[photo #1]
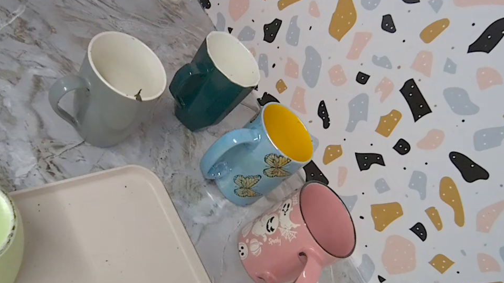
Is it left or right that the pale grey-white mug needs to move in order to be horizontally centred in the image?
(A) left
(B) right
B
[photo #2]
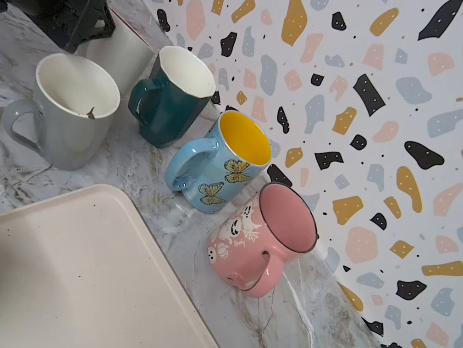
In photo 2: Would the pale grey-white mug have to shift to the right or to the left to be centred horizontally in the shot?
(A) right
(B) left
A
